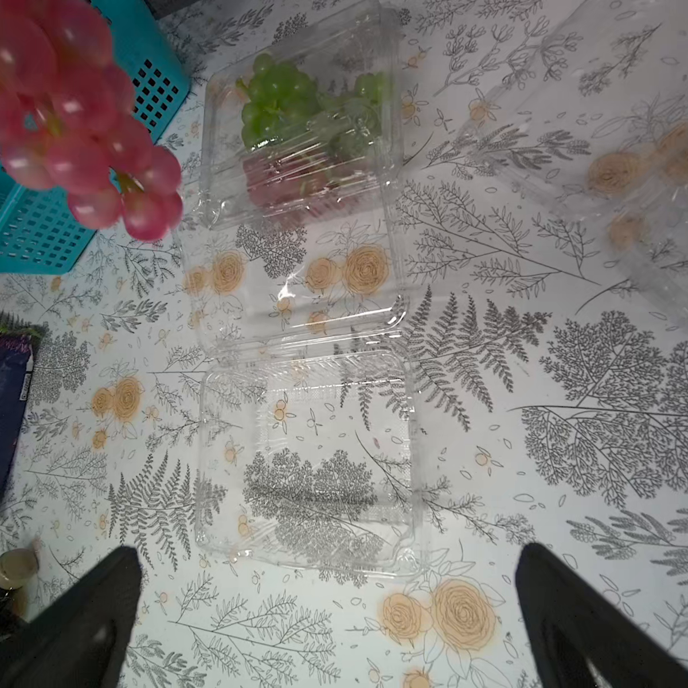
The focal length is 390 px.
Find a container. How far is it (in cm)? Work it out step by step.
Location: (289, 247)
Edges: (284, 42), (308, 567)
Apparent size = sqrt((308 - 284)**2 + (567 - 42)**2) = 526 px
True size ~ 46.3 cm
Distance = focal length * true size / apparent size = 390 * 46.3 / 526 = 34.3 cm
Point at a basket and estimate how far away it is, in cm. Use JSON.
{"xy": [6, 227], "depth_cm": 39.5}
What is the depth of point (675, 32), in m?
0.248
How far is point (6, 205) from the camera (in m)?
0.380
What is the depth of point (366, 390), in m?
0.303
